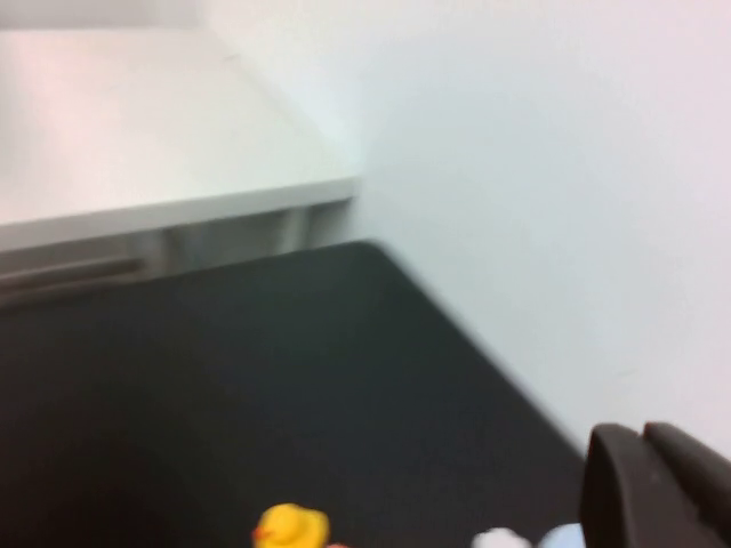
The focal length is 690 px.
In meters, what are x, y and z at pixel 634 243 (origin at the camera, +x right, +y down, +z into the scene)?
(0.217, -0.030, 0.541)

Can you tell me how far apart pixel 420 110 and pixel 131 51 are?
0.543 m

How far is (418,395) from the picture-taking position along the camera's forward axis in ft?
2.200

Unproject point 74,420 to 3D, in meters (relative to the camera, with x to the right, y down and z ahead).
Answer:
(-0.233, 0.115, 0.577)

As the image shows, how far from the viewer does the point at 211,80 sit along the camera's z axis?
101.2 cm

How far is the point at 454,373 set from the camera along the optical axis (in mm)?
704

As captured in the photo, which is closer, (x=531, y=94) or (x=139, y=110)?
(x=531, y=94)

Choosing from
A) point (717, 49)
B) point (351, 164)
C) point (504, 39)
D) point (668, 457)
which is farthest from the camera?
point (351, 164)

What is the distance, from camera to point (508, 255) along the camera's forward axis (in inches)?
26.03

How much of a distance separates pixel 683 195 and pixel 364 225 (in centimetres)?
43.1

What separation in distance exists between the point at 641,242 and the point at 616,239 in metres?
0.023

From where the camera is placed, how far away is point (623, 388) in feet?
1.900

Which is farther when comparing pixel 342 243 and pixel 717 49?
pixel 342 243

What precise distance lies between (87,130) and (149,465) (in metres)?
0.462

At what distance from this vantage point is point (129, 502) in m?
0.524

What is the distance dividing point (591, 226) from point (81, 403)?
0.454 metres

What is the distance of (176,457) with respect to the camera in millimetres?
564

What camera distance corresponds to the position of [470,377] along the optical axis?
70.5 cm

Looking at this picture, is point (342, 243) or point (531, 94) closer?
point (531, 94)

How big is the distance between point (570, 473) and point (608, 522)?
0.568m

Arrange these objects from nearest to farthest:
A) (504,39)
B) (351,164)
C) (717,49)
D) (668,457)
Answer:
(668,457) < (717,49) < (504,39) < (351,164)

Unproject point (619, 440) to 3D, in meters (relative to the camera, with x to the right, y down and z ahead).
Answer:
(0.040, 0.024, 0.105)

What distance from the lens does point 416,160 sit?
2.454ft
